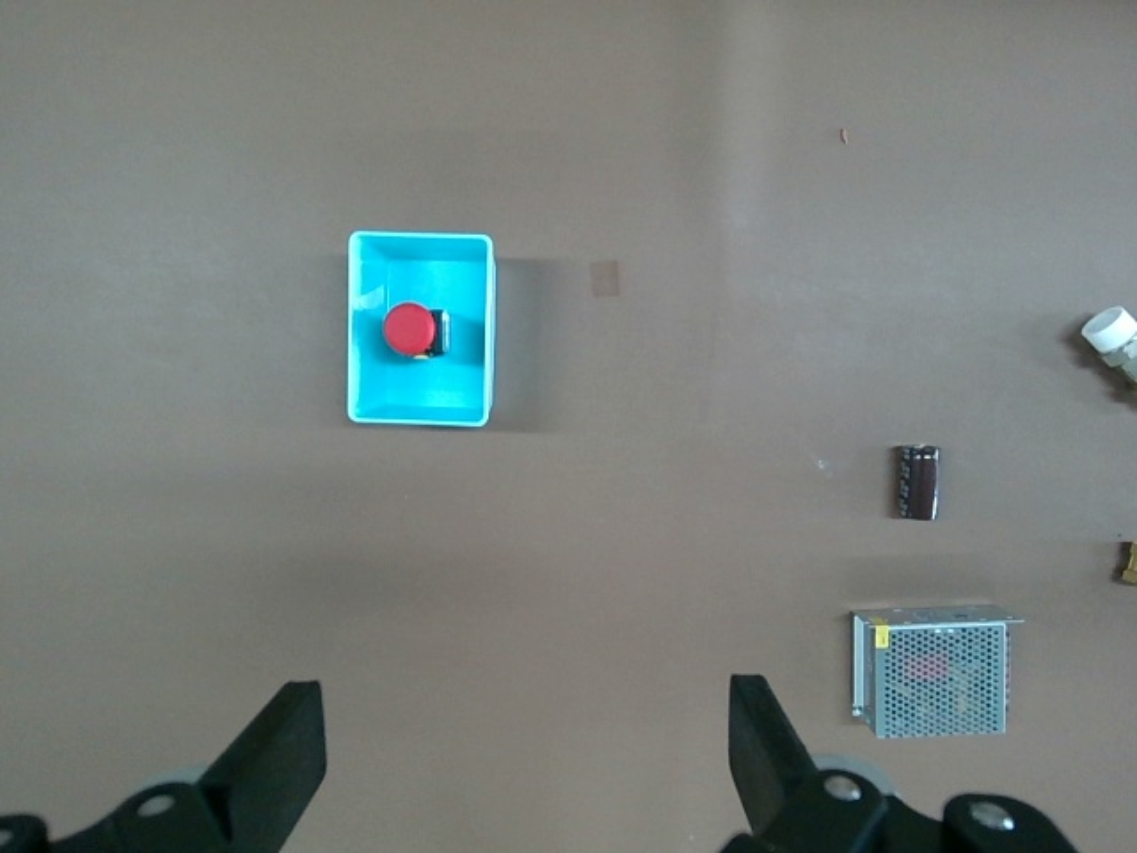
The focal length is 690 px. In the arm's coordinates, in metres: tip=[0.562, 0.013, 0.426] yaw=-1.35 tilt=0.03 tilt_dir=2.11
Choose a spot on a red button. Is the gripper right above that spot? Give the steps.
Red button: pixel (409, 327)
Spot straight below the gripper: (578, 456)
Offset right in the picture ~ -0.122 m
Offset up in the picture ~ 0.109 m
Picture right, in the arm's axes = (cos(yaw), sin(yaw)) = (cos(-1.35), sin(-1.35)) = (0.219, -0.976)
Picture up, in the arm's axes = (-sin(yaw), cos(yaw)) = (0.976, 0.219)
Move = offset right * picture right + offset up * picture up = -0.122 * (0.219, -0.976) + 0.109 * (0.976, 0.219) = (0.080, 0.143) m
Goal = tip + move = (0.562, 0.013) + (0.080, 0.143) = (0.642, 0.156) m
Length of the move = sqrt(0.080**2 + 0.143**2) = 0.164 m
Lined up (within 0.02 m)? 0.164 >= 0.02, so no
